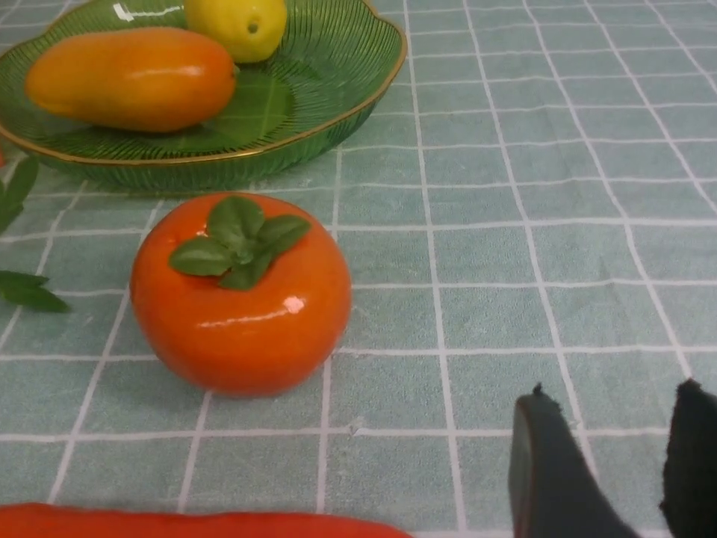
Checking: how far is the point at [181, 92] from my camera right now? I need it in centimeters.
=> 38.8 cm.
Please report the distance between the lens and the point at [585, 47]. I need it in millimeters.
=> 493 mm.
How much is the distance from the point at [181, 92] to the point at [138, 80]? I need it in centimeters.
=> 2.4 cm.
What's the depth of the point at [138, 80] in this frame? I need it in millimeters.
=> 378 mm.
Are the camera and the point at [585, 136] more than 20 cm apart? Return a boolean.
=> True
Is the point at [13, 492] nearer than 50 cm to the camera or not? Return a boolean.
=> True
